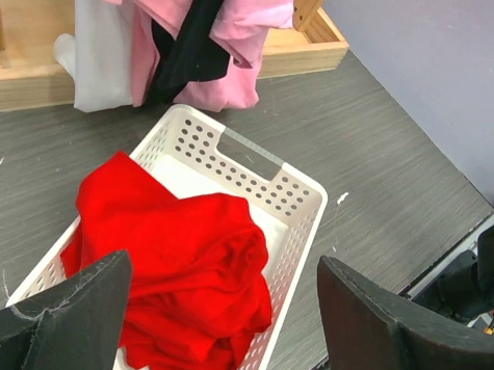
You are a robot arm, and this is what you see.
Sideways move to line up with the red cloth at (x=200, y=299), please. Tell me briefly.
Answer: From here, 22 millimetres left.
How far is it, along the gripper's heading, from the fingertips to the red cloth? Tell me briefly.
Answer: The red cloth: 77 millimetres.
